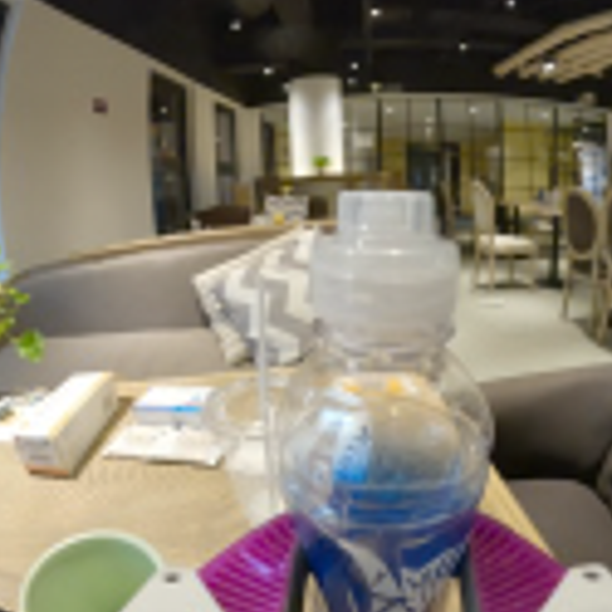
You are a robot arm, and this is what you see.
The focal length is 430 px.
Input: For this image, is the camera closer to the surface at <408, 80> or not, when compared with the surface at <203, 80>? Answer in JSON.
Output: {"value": false}
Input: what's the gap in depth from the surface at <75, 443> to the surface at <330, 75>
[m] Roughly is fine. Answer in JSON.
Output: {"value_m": 4.4}
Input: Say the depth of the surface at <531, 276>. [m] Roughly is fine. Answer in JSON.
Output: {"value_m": 4.0}
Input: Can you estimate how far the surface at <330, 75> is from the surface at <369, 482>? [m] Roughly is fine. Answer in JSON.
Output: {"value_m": 5.5}
